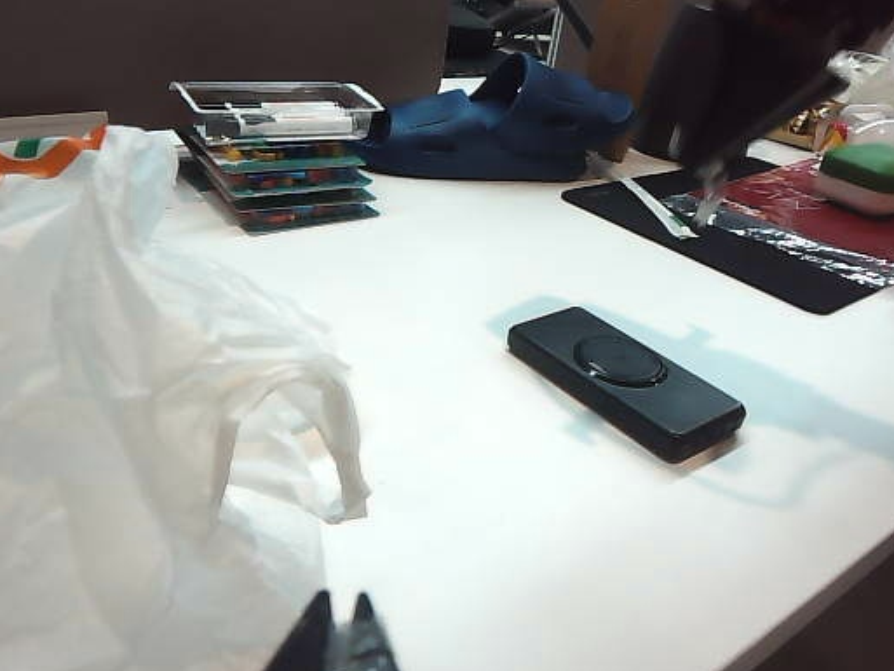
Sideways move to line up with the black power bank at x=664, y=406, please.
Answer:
149 millimeters right
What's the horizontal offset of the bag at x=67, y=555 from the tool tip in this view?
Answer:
106 millimeters left
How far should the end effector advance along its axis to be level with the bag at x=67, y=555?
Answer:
122 millimeters
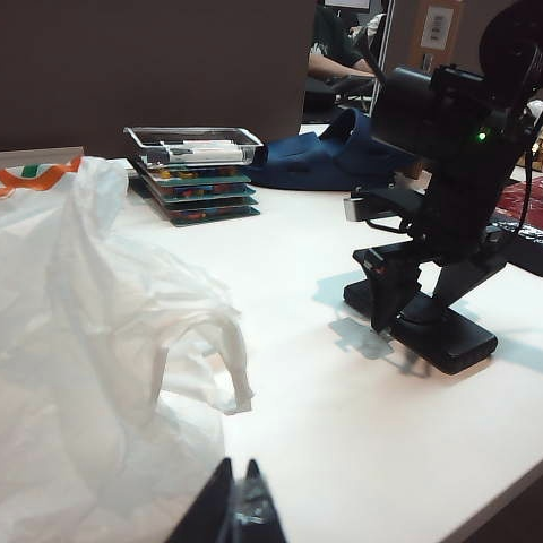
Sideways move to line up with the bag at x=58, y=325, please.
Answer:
103 millimeters left
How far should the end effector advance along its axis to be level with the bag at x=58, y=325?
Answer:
140 millimeters
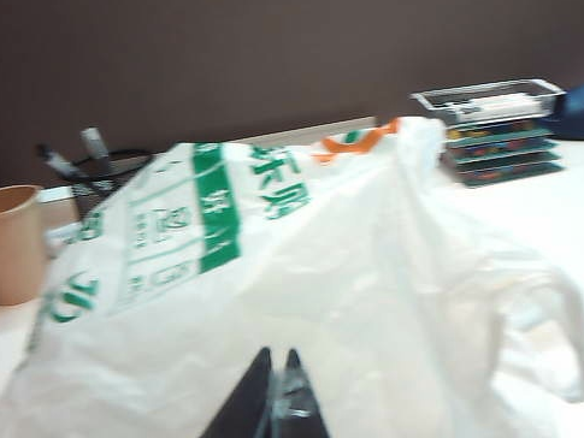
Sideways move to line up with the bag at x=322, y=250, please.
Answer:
4 millimeters right
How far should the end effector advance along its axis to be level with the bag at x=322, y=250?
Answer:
141 millimeters
